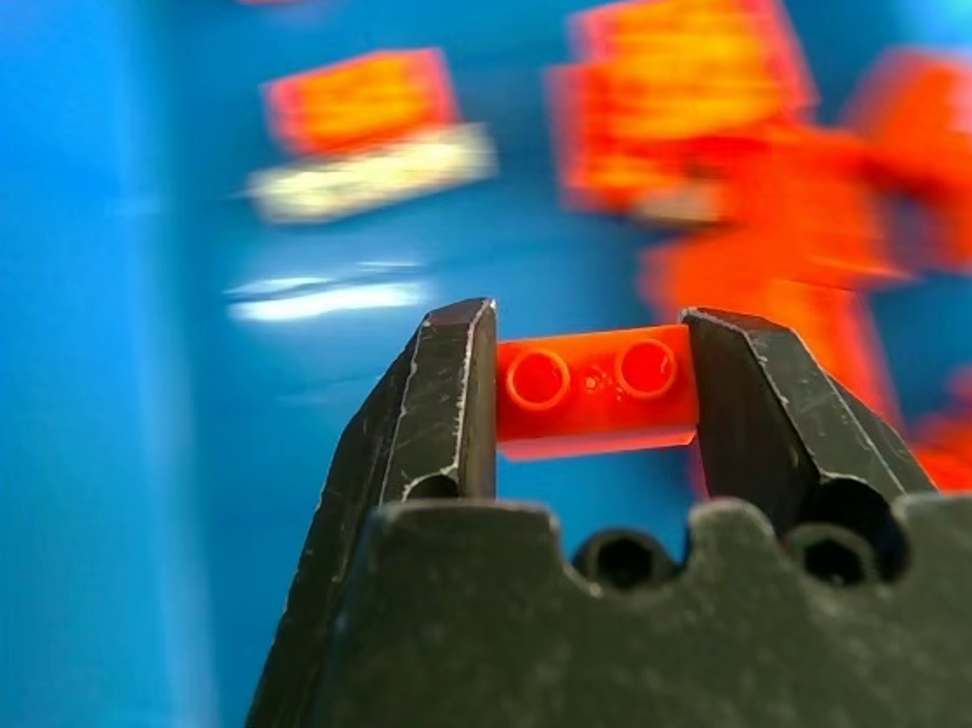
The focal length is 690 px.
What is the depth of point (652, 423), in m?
0.105
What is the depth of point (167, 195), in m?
0.168
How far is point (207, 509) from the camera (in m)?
0.150
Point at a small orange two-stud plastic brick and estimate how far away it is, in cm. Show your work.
Location: (595, 391)
Endpoints: (589, 333), (600, 452)
Size in the image = sqrt((600 - 589)**2 + (452 - 333)**2) = 120 px
True size ~ 1.9 cm
Depth = focal length * true size / size in the image = 690 * 1.9 / 120 = 10.9 cm
